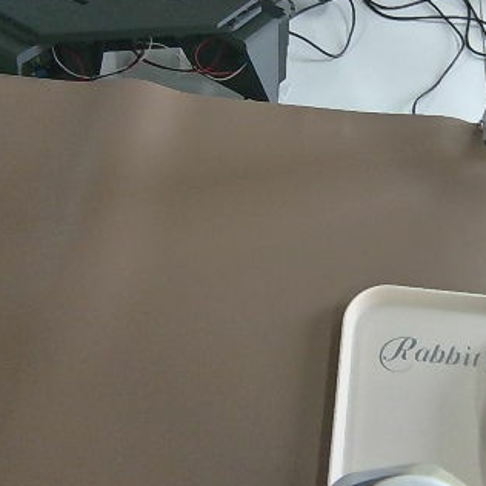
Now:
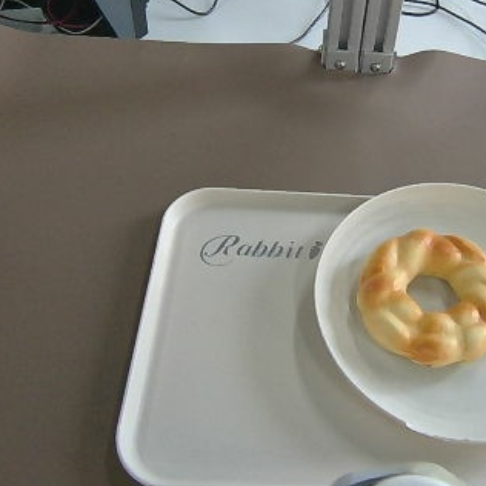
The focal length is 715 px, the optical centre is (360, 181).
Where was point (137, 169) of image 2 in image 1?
[309, 257]
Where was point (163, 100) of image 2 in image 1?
[327, 178]
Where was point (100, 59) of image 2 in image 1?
[262, 127]
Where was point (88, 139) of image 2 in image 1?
[258, 220]
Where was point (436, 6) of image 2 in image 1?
out of view
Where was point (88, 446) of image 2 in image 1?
out of view
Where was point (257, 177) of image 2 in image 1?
[427, 271]
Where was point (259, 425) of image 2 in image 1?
out of view
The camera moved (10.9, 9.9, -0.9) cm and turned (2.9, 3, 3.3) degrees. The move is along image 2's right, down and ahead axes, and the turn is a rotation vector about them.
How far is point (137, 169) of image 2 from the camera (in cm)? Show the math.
Match in image 1: (309, 257)
Lens distortion: small
Without the rotation = (309, 257) rotated by (-2.9, -3, -3.3) degrees = (276, 298)
Shift in x = 276 − 137 = 139 px
Pixels from centre = 276 − 360 = -84 px
Depth = (focal length × move right − pixels from centre × move ahead) / shift = (715 × 10.9 − (-84) × (-0.9)) / 139 = (7793.5 − 75.6) / 139 = 7717.9 / 139 = 55.5 cm
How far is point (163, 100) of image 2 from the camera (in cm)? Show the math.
Match in image 1: (327, 178)
Lens distortion: small
Without the rotation = (327, 178) rotated by (-2.9, -3, -3.3) degrees = (290, 217)
Shift in x = 290 − 163 = 127 px
Pixels from centre = 290 − 360 = -70 px
Depth = (focal length × move right − pixels from centre × move ahead) / shift = (715 × 10.9 − (-70) × (-0.9)) / 127 = (7793.5 − 63) / 127 = 7730.5 / 127 = 60.9 cm
